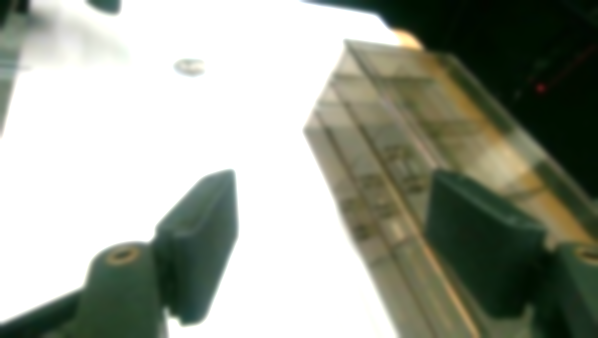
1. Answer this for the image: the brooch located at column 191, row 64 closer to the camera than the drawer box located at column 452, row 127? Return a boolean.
false
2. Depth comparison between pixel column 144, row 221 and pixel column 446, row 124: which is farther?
pixel column 446, row 124
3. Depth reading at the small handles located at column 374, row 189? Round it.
23 cm
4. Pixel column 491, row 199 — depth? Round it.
8 cm
